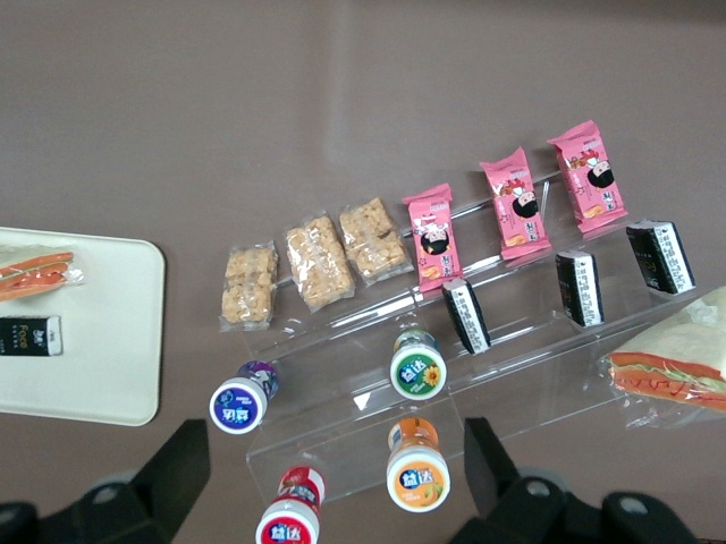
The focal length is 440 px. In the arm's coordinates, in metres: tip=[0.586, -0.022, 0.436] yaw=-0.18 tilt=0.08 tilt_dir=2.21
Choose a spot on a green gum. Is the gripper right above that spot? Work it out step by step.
Green gum: at (418, 365)
Spot straight below the gripper: (381, 287)
Error right in the picture ≈ 0.041 m
Error up in the picture ≈ -0.061 m
Picture right, in the arm's axes = (cos(yaw), sin(yaw)) = (cos(-0.18), sin(-0.18)) = (0.984, -0.179)
Picture up, in the arm's axes = (-sin(yaw), cos(yaw)) = (0.179, 0.984)
Move = error right × picture right + error up × picture up = 0.041 × (0.984, -0.179) + (-0.061) × (0.179, 0.984) = (0.029, -0.067) m
Target = tip + move = (0.586, -0.022) + (0.029, -0.067) = (0.615, -0.089) m
Length of the move = √(0.029² + (-0.067)²) = 0.073 m
Lined up (within 0.02 m)? 0.073 ≥ 0.02, so no
